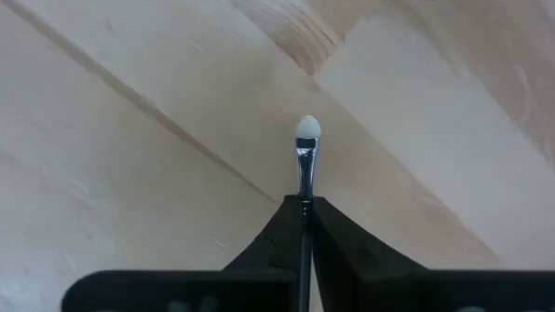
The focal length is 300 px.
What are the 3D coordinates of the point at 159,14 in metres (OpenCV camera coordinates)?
(-0.038, -0.045, 0.096)

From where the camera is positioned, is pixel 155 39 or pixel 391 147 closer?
pixel 155 39

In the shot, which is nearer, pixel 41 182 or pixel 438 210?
pixel 41 182

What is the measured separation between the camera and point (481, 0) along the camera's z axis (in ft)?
0.359

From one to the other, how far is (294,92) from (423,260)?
0.305ft

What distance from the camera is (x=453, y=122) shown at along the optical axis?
11.9 centimetres

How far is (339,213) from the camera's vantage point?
0.089m

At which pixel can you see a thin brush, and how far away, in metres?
(305, 153), 0.112 metres

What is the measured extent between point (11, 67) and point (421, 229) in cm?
16.0

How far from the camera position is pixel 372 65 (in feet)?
0.359

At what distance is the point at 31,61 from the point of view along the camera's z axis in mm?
94

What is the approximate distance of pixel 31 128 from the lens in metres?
0.099

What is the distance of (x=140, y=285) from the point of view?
0.117 feet

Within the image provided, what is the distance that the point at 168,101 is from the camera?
0.337 ft

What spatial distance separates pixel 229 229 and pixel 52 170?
0.212 feet

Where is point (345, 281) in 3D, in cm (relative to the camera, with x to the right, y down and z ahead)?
(1.5, 2.7, 6.5)

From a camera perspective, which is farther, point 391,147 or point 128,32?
point 391,147

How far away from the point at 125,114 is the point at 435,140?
4.57 inches
